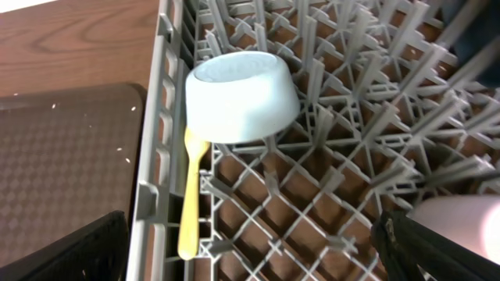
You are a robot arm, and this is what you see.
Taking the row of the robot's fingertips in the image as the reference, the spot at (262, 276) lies below it.
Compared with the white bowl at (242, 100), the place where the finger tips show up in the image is lower.
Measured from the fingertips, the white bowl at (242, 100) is 13.3 centimetres away.
